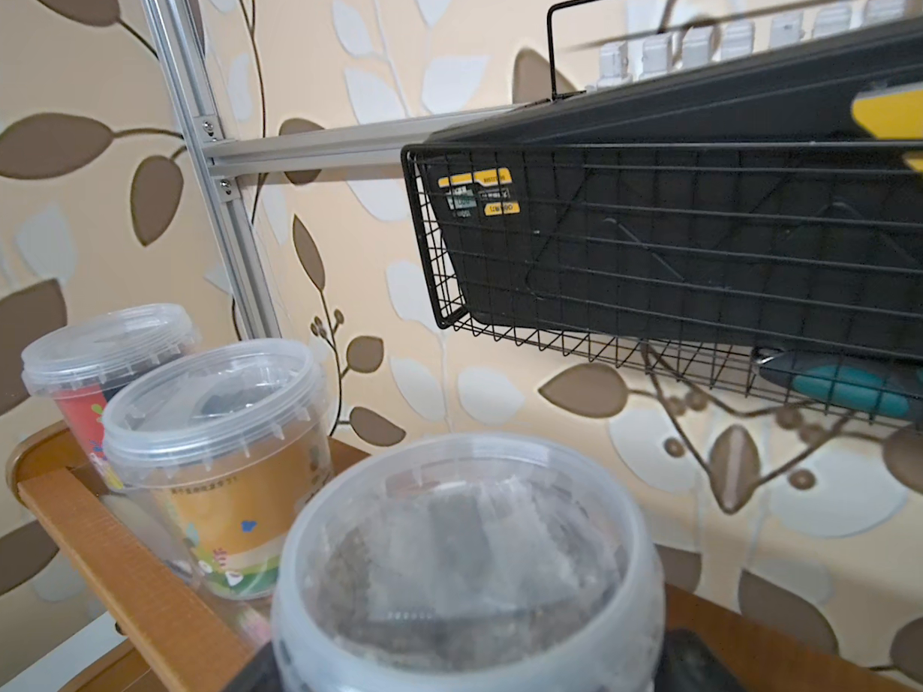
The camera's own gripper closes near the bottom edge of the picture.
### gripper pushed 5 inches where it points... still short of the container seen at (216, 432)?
No

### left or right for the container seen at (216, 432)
Left

